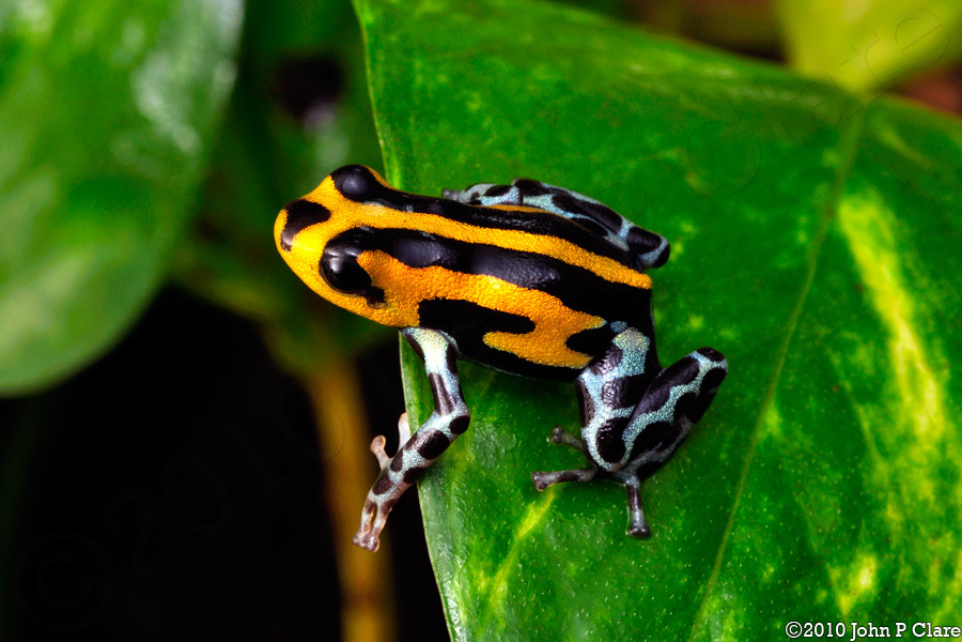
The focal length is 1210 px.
Prompt: If you stretched a string from point 811,133 straight to point 417,58, how long would it be (centimetres)? Round it. Reply in plain English.
Response: About 2 cm, straight-line.

Prompt: The frog at pixel 505,316 is how far from the camera (centimetres)? Round it. Reply in plain English.
Response: Maybe 5 cm.

Prompt: How far does point 811,133 lie from the point of view of this shot (centimetres)? Round it. Reply in plain English.
Response: It's roughly 6 cm from the lens.

